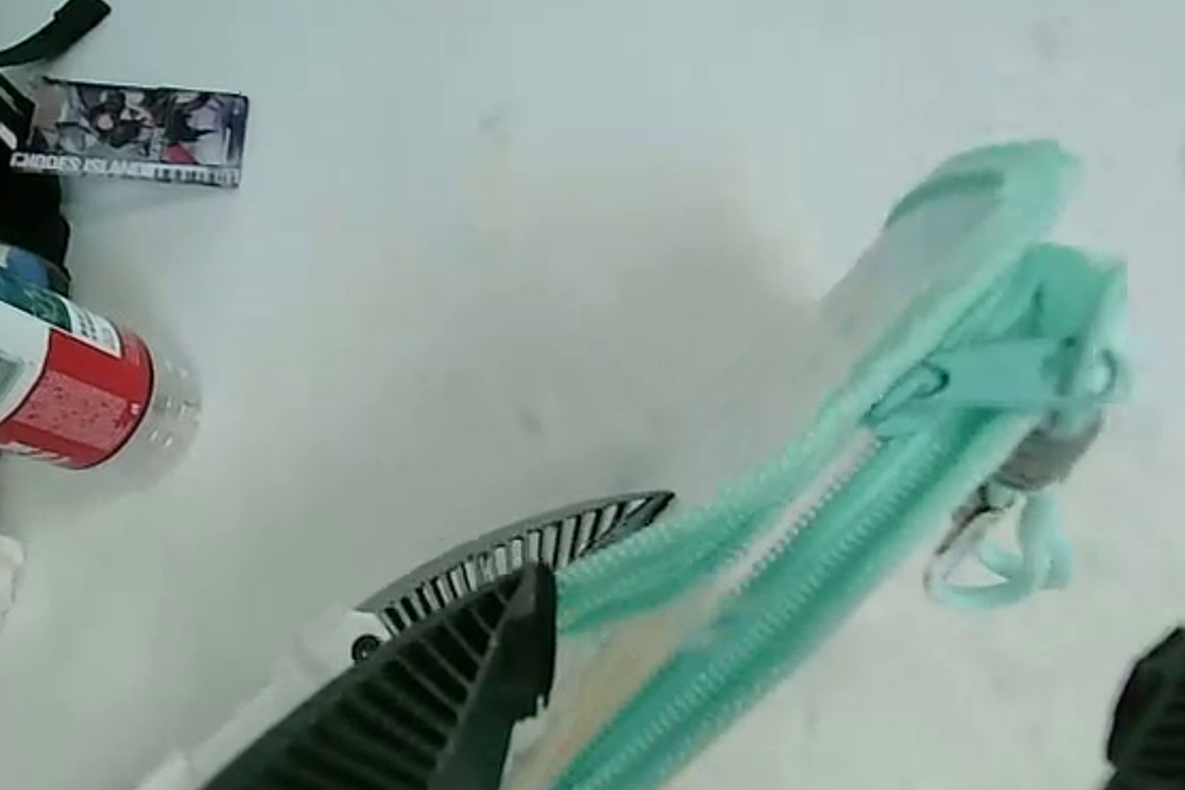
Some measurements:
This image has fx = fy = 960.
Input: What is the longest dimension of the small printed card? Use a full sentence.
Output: The true length of the small printed card, not its pixel size, is 93mm.
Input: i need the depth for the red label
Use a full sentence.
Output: By my estimate, the red label is 358mm from the camera.
